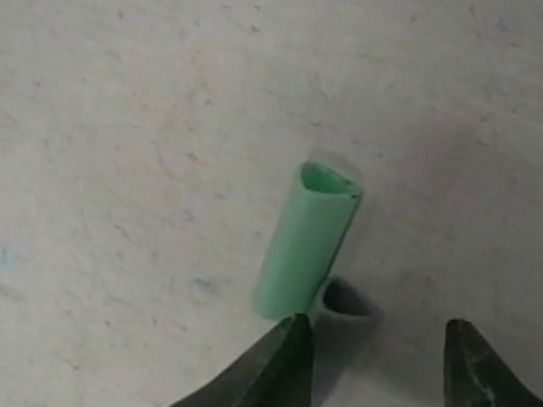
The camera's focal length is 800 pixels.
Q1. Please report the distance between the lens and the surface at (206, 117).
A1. 164 mm

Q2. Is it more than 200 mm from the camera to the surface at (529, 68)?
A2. no

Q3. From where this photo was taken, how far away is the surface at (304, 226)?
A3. 149 mm

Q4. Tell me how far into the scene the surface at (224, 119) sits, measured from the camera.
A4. 162 mm

